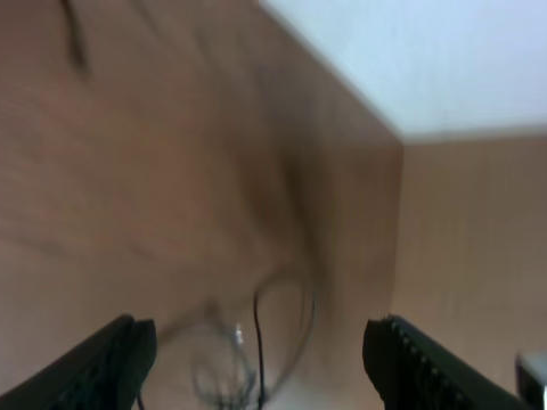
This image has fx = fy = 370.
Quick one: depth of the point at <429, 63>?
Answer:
It's about 669 mm away.
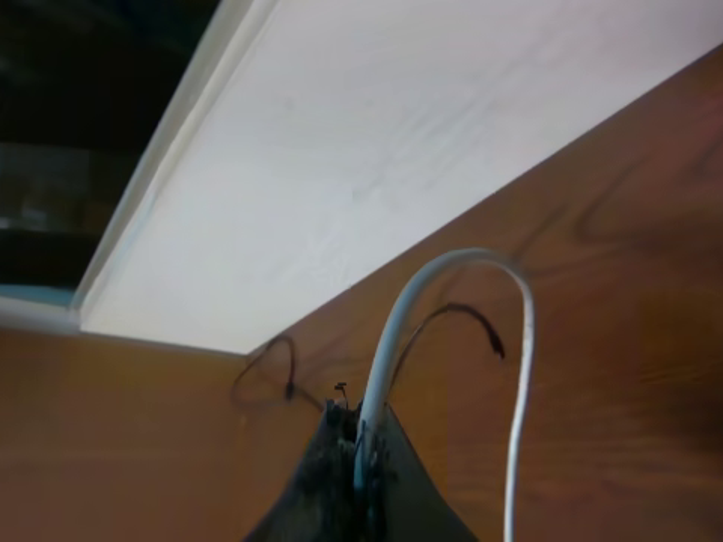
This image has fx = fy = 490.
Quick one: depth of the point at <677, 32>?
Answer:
It's about 431 mm away.
